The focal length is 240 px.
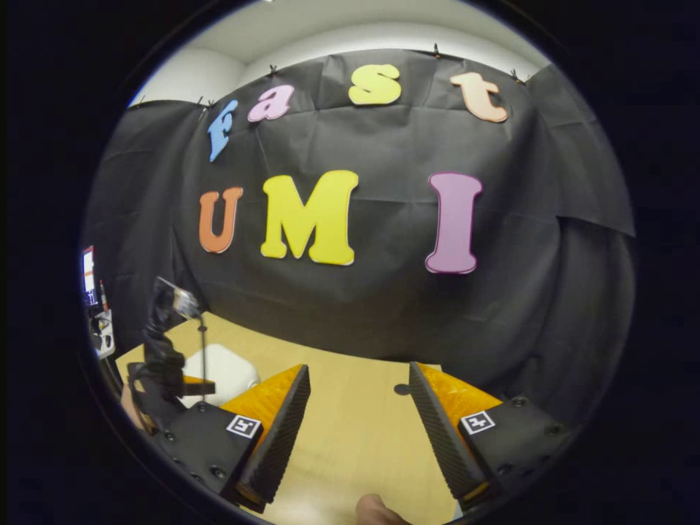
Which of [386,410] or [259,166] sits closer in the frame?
[386,410]

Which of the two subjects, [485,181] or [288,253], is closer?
[485,181]

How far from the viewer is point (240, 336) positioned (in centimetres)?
86.3

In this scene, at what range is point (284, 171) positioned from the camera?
73.1 centimetres

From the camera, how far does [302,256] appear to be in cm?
74.7

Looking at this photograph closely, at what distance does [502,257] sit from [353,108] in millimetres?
709

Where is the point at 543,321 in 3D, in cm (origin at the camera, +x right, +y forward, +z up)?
(69.1, 62.0, -21.9)

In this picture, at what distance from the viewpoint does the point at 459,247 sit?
0.62m

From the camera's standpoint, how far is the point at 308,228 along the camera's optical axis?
0.72m

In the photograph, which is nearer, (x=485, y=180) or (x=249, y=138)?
(x=485, y=180)

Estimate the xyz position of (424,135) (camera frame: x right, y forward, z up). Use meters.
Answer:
(0.214, 0.598, 0.433)

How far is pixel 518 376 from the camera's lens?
0.68 m

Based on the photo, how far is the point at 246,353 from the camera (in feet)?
2.47

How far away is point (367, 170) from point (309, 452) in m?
0.85

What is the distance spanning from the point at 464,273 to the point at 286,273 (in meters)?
0.56

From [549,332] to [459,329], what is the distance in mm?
392

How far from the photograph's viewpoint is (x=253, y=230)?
803 millimetres

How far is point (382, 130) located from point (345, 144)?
124 mm

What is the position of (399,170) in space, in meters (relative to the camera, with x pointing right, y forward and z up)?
(0.138, 0.632, 0.300)

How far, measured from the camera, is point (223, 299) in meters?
0.93

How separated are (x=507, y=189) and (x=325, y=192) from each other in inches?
21.58
